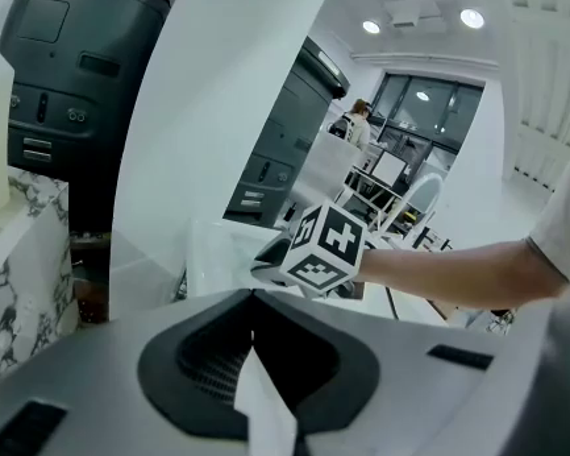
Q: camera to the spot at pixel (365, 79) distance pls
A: 5.47 metres
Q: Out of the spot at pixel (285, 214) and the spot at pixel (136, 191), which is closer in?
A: The spot at pixel (136, 191)
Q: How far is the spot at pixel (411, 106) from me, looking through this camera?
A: 4.82 metres
